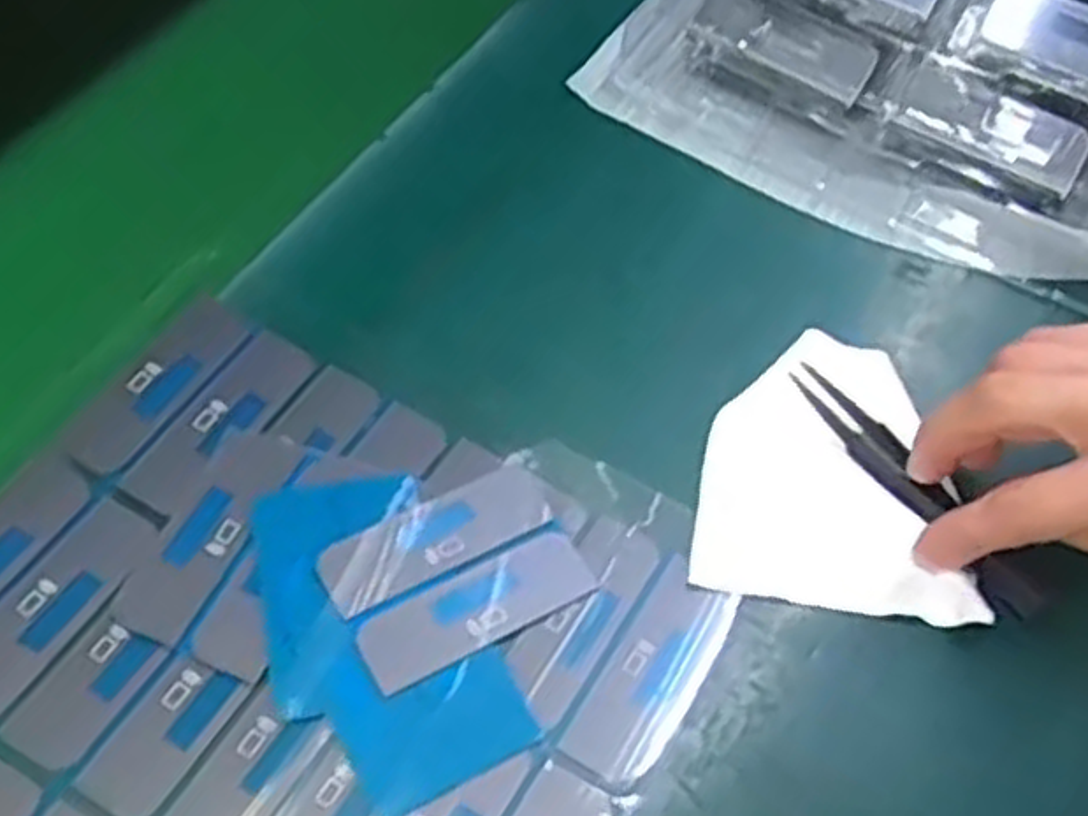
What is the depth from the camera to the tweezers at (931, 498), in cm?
37.7
